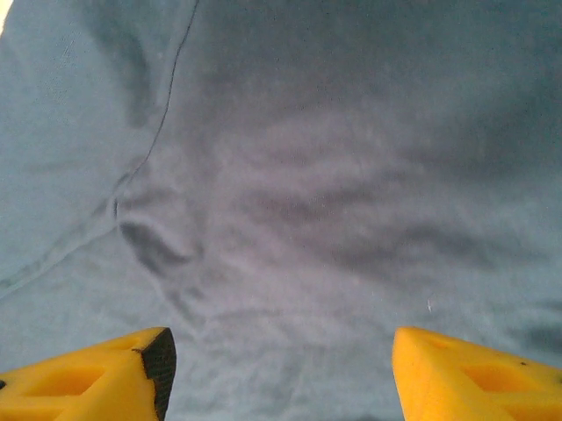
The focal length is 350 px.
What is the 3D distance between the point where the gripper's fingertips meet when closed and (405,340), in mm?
31

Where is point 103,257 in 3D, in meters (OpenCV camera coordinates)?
(-0.107, 0.026, 0.206)

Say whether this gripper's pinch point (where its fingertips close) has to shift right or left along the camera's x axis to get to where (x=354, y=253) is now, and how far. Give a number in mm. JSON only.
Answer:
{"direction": "right", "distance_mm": 31}

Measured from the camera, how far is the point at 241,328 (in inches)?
7.44

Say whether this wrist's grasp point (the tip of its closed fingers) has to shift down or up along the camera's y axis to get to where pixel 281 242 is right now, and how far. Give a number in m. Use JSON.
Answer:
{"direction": "up", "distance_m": 0.022}

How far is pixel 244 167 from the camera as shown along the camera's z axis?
152mm

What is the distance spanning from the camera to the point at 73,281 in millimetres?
226

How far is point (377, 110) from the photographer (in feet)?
0.412

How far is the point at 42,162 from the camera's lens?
194 mm

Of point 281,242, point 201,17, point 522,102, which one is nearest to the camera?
point 522,102

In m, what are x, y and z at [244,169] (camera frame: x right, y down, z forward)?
(-0.016, -0.020, 0.153)

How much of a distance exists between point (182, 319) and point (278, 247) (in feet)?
0.277

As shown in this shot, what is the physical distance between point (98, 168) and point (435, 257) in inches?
6.67

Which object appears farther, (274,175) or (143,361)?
(274,175)

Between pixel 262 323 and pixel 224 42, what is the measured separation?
0.441 feet

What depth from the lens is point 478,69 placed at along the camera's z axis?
0.111 m

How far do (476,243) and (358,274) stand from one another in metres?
0.048

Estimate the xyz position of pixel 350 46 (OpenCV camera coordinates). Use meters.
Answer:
(0.024, -0.059, 0.121)

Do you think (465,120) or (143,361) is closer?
(143,361)

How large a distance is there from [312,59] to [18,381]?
0.124m

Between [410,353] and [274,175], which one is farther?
[274,175]

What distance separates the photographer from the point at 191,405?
0.760 feet

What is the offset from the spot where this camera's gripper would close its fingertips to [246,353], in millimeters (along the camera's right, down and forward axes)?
(-20, 43, 101)

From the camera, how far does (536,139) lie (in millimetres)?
112

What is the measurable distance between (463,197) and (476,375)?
74 mm

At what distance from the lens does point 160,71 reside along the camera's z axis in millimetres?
149

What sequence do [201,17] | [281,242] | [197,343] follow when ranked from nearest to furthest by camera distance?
[201,17], [281,242], [197,343]
